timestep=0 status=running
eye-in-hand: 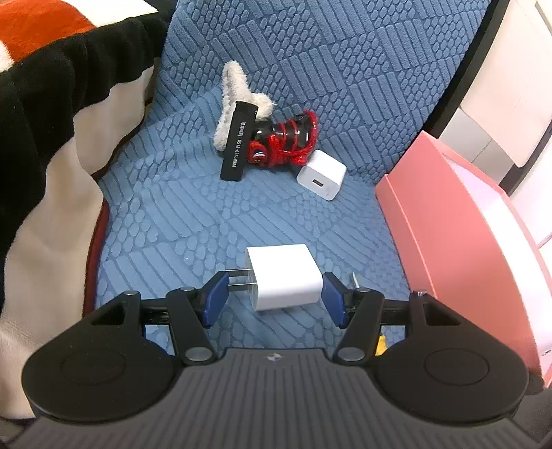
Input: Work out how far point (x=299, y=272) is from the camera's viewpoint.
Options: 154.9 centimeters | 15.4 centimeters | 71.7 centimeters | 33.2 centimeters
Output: 15.4 centimeters
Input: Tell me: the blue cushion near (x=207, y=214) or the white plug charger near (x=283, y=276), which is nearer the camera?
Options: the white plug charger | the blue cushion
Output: the white plug charger
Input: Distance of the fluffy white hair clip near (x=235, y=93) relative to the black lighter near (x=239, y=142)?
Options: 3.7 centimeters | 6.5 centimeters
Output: 6.5 centimeters
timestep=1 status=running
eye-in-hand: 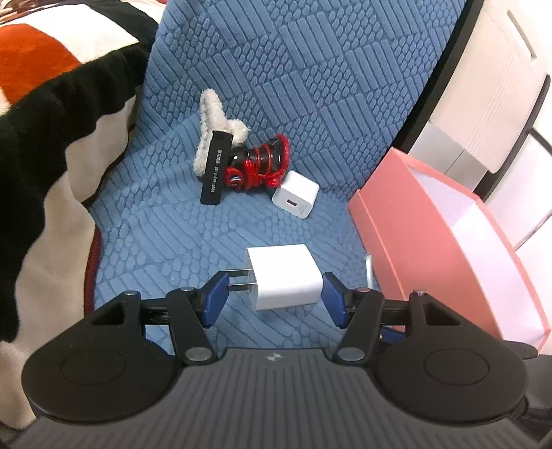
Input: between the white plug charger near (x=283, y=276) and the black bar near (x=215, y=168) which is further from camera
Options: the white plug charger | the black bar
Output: the black bar
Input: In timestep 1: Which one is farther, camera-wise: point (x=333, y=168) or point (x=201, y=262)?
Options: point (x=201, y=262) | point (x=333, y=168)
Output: point (x=333, y=168)
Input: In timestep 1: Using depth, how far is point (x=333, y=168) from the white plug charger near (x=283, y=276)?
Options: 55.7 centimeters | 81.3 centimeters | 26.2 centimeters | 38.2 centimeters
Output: 26.2 centimeters
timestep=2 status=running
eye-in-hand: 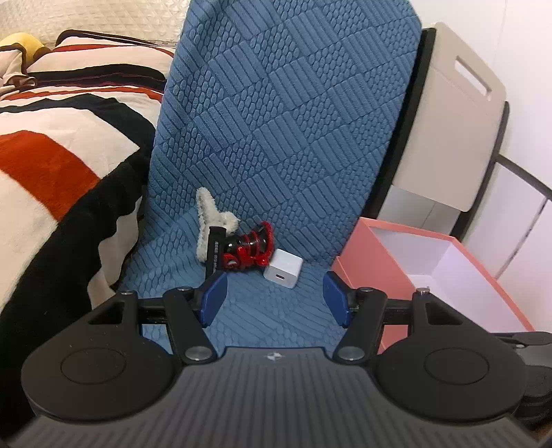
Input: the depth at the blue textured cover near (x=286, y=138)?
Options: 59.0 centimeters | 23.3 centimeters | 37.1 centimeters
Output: 37.1 centimeters
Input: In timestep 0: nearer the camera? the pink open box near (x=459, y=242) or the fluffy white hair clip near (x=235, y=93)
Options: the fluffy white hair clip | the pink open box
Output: the pink open box
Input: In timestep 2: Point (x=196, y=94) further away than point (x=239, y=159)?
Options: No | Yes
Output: No
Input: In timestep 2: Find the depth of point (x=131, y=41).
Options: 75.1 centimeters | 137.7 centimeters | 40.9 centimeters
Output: 75.1 centimeters
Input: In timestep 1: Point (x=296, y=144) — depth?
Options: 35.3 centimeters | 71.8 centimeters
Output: 35.3 centimeters
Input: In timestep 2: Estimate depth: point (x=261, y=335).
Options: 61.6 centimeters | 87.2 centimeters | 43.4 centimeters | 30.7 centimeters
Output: 30.7 centimeters
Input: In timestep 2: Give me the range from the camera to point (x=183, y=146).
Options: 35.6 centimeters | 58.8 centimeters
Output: 35.6 centimeters
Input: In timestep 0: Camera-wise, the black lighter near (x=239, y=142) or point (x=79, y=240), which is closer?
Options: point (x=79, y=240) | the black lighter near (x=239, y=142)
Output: point (x=79, y=240)
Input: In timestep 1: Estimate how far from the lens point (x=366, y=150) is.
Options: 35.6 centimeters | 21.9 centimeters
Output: 35.6 centimeters
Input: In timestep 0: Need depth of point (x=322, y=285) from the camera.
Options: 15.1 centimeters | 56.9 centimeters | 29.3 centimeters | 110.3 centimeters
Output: 15.1 centimeters
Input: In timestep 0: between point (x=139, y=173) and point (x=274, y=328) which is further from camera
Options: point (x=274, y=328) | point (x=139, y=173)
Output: point (x=139, y=173)
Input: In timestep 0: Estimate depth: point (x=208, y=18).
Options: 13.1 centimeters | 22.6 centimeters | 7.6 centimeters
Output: 22.6 centimeters
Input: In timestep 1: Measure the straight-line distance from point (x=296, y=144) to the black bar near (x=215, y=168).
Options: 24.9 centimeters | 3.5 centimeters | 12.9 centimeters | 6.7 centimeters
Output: 12.9 centimeters
